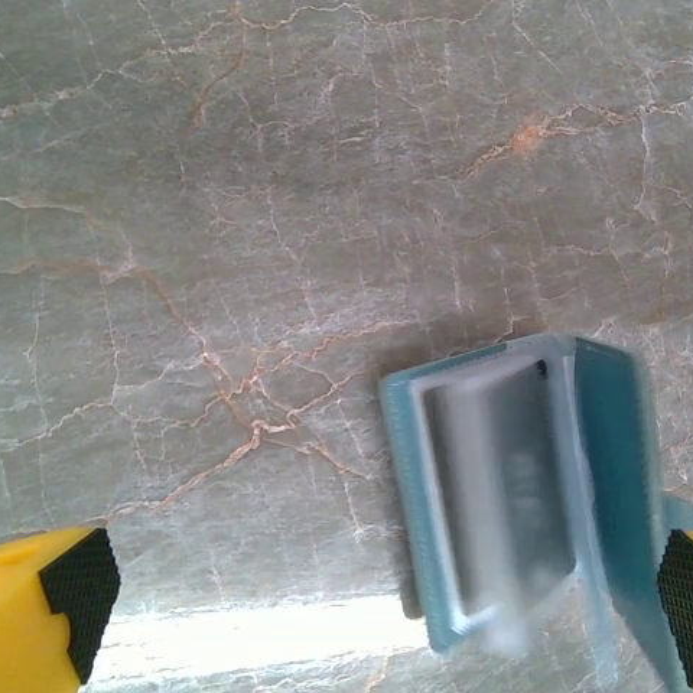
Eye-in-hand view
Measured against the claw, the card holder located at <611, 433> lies right.
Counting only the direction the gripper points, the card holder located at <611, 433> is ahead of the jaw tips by 11.4 centimetres.
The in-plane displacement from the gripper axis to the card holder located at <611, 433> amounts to 8.6 centimetres right and 5.3 centimetres down.
